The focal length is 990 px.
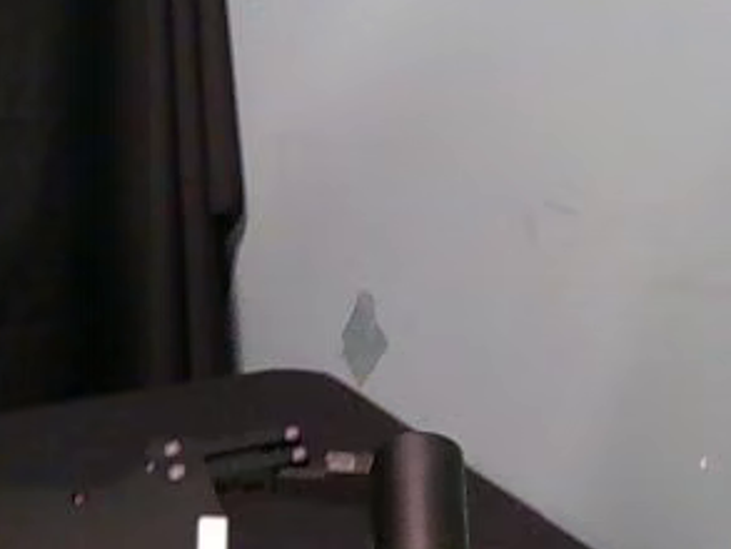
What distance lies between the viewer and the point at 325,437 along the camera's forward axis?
685 millimetres

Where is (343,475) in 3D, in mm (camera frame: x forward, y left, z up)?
(317, 7, -66)

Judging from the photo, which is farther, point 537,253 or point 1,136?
point 1,136

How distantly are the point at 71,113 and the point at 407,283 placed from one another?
0.38 metres

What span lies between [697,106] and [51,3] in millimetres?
600

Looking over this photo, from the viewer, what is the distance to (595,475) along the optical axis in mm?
543

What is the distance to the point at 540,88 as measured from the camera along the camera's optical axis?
1.810ft

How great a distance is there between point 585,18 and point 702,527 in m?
0.27

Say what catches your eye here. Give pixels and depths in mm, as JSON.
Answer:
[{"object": "marker", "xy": [422, 535], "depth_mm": 166}]

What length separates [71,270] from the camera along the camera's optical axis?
2.986ft

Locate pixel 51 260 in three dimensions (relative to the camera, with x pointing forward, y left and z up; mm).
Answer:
(898, 285, 12)

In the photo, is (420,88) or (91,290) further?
(91,290)

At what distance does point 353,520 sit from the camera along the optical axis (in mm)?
565

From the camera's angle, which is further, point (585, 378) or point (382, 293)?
point (382, 293)

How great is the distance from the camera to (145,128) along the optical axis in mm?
868

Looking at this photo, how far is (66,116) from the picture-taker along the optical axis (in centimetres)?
88.1

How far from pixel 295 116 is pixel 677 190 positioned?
405 mm

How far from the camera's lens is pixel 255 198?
0.90 meters
